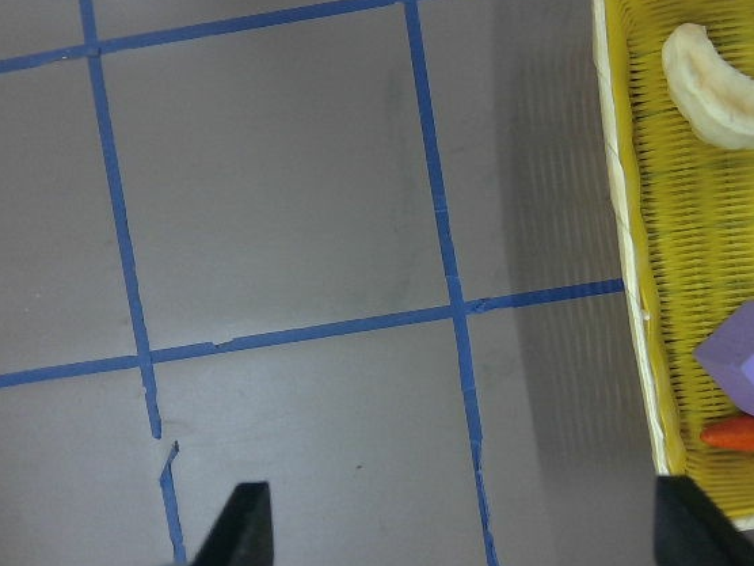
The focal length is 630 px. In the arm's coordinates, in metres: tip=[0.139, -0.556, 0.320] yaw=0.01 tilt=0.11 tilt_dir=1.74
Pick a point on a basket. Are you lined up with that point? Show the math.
Basket: at (722, 227)
Where the gripper would land: (440, 346)
Error right in the image ≈ 0.210 m
Error up in the image ≈ 0.086 m
Image right, in the arm's axes = (cos(yaw), sin(yaw)) = (cos(0.01), sin(0.01)) = (1.000, 0.010)
Image up, in the arm's axes = (-sin(yaw), cos(yaw)) = (-0.010, 1.000)
Move = error right × image right + error up × image up = 0.210 × (1.000, 0.010) + 0.086 × (-0.010, 1.000) = (0.209, 0.088) m
New position = tip + move = (0.139, -0.556) + (0.209, 0.088) = (0.348, -0.468) m
Length of the move = √(0.209² + 0.088²) = 0.227 m
Lined up (within 0.02 m)? 0.227 ≥ 0.02, so no
